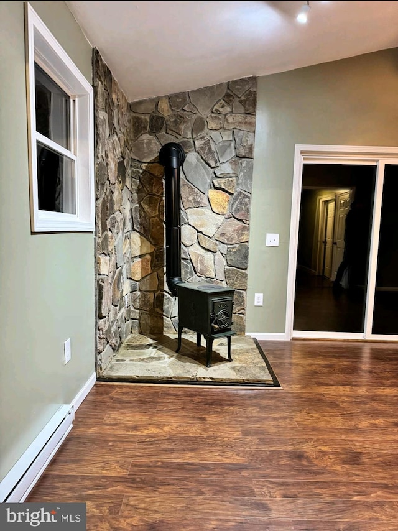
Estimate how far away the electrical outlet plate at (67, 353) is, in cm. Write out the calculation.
Opposite edges: (67, 338), (67, 363)
Actual span ≈ 14.1 cm
Span in pixels = 363 - 338 = 25 px
Focal length ≈ 320 px
Distance = focal length * actual span / span in pixels = 320 * 14.1 / 25 = 180.5 cm
